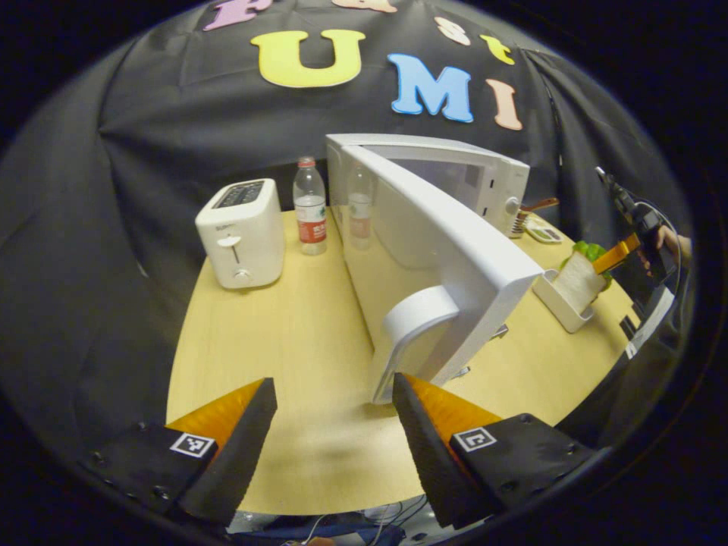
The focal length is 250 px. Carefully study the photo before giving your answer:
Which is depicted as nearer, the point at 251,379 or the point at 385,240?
the point at 385,240

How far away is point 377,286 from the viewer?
0.915ft

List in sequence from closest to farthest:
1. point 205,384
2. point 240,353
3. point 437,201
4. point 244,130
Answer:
1. point 437,201
2. point 205,384
3. point 240,353
4. point 244,130

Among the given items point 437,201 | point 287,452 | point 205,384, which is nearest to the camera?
point 437,201

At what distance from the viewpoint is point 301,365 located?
307mm

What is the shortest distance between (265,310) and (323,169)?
20.92 inches

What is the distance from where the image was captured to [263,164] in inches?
23.66

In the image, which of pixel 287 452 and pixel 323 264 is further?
pixel 323 264

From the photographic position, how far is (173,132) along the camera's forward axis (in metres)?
0.406

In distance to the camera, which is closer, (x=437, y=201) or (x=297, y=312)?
(x=437, y=201)

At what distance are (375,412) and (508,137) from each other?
1.194 metres

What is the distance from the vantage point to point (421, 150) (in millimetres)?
395

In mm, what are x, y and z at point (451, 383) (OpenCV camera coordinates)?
(126, 170, 289)

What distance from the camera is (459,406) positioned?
0.331ft

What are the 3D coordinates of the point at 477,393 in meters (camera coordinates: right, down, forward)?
(0.165, 0.186, 0.274)

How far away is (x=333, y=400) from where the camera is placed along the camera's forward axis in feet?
0.877

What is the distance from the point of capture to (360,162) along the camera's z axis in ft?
0.879

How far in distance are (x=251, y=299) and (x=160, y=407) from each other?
1.766 ft

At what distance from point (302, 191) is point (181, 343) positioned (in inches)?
15.44

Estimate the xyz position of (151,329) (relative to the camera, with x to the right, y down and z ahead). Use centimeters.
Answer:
(-65.8, 20.2, 52.2)

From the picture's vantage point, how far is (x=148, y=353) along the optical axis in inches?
18.35

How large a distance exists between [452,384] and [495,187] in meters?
0.487

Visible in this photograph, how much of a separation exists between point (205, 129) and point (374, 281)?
0.666 metres
